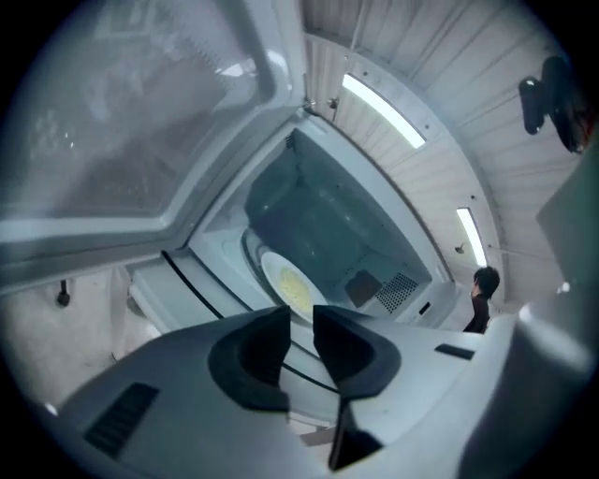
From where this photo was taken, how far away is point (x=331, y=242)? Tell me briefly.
Close to 347 mm.
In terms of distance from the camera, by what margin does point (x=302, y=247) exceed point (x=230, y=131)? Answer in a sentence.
The gap is 268 mm.
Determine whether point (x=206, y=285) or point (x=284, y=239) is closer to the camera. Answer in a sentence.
The nearer one is point (x=206, y=285).
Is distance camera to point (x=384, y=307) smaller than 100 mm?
no
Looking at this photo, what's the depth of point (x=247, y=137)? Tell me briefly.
Close to 105 mm.
